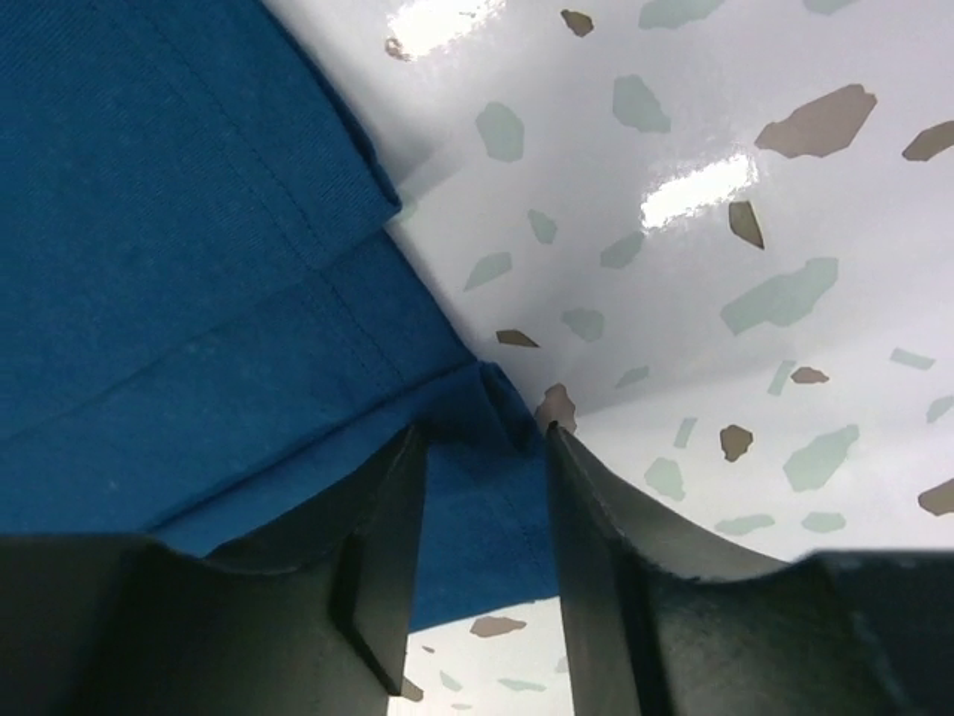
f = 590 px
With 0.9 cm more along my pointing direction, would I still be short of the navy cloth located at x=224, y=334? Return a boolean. True
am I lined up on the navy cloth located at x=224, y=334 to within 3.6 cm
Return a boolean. False
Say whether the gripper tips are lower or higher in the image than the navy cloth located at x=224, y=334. Lower
